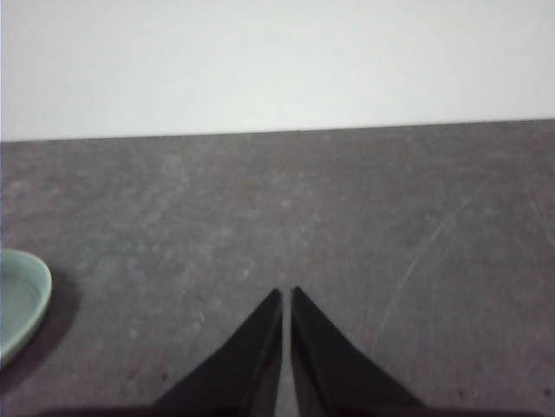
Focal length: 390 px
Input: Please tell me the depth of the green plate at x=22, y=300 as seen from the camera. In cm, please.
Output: about 34.6 centimeters
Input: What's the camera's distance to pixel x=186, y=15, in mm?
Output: about 648 millimeters
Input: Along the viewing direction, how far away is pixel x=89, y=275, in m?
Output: about 0.381 meters
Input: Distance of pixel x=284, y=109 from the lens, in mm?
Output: about 711 millimeters
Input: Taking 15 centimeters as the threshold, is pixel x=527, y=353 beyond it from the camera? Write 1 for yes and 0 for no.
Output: 1
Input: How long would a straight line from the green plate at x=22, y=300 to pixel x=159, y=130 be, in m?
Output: about 0.460 meters
